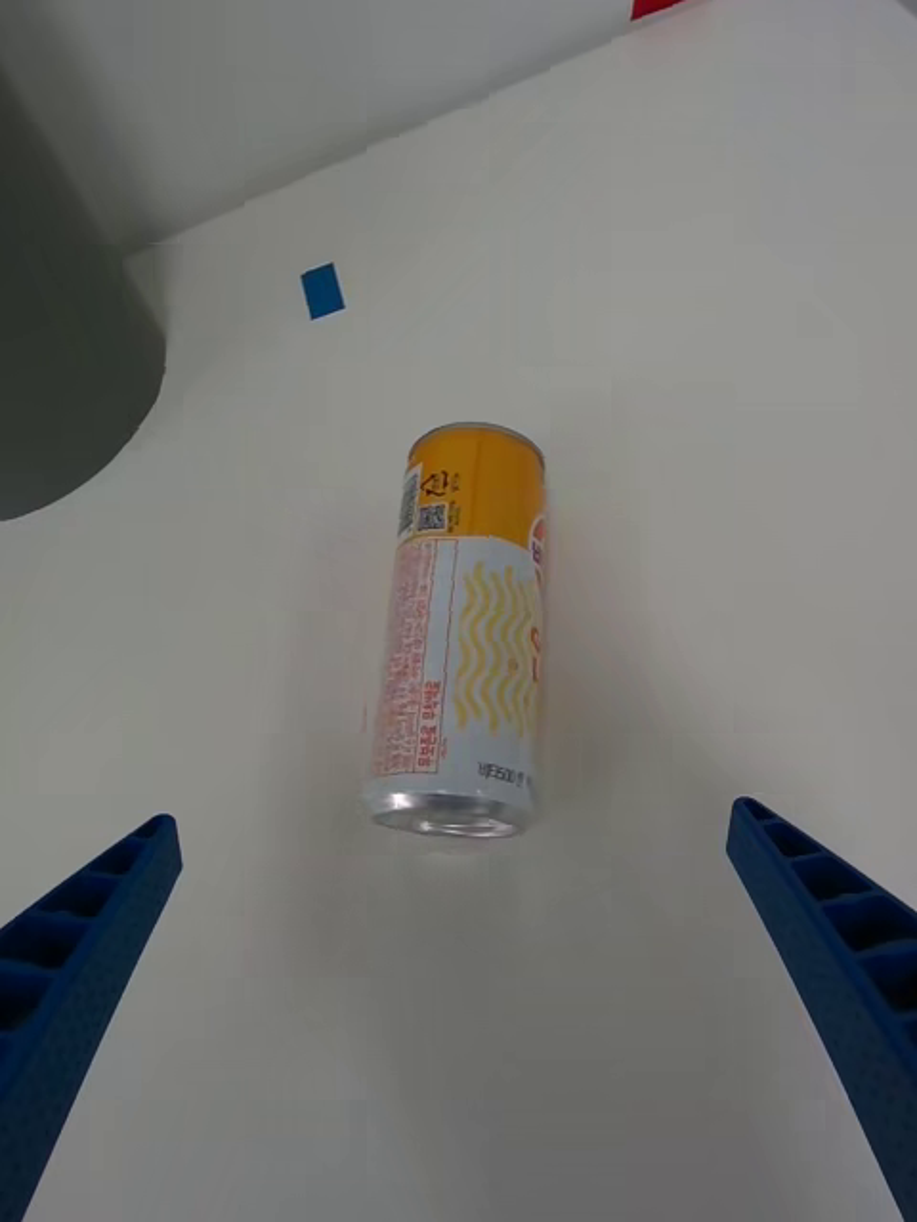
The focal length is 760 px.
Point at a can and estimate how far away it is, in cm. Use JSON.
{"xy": [465, 631], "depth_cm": 22.9}
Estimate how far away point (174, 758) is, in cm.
28.9
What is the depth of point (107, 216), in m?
0.434
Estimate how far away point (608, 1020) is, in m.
0.218
